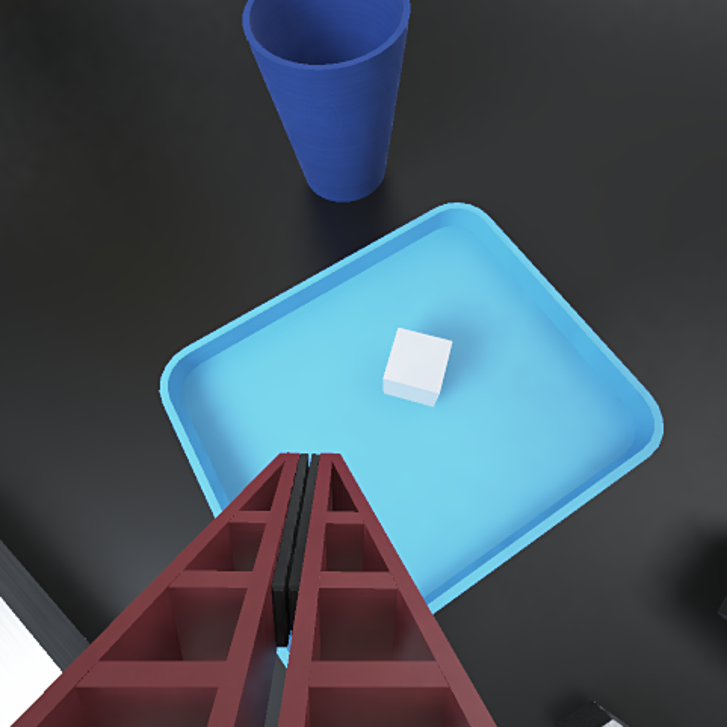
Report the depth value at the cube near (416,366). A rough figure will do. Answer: 19cm.
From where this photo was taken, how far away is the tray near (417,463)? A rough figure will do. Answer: 20cm.
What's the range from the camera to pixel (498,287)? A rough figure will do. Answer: 23cm.
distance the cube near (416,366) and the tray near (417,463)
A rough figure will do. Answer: 5cm.
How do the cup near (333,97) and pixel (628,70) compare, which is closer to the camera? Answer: The cup near (333,97).
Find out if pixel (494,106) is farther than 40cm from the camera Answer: No.
